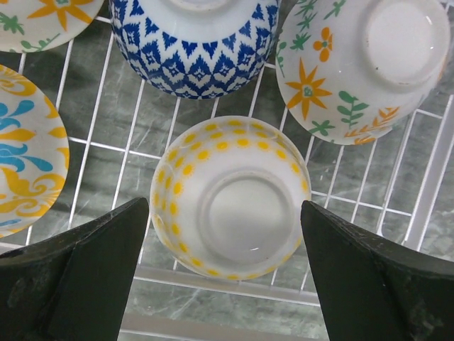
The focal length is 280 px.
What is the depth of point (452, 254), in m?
0.289
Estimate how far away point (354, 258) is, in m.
0.085
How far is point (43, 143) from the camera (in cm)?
17.0
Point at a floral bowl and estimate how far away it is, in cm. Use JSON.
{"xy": [33, 138], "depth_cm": 16.5}
